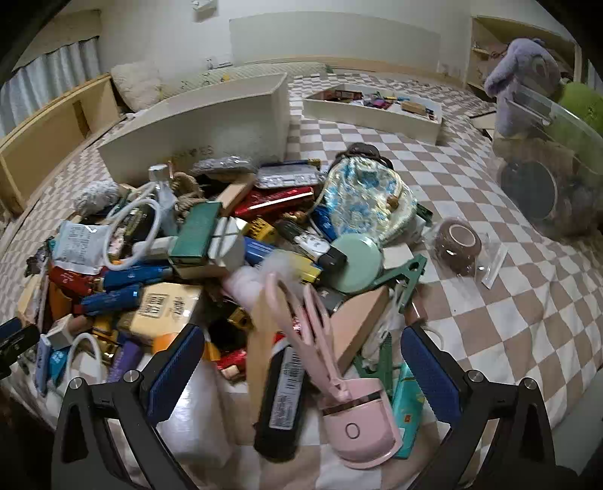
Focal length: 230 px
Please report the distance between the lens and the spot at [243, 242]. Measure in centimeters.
The camera is 18.5 cm from the spot at [243, 242].

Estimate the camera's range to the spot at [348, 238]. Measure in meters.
0.186 m or so.

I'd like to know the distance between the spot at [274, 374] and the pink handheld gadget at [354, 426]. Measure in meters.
Looks like 0.054 m.

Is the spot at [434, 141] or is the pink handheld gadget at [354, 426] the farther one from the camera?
The spot at [434, 141] is deeper.

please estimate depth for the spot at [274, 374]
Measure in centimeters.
About 12.0 cm.

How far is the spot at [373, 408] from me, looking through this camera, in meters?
Around 0.102 m.

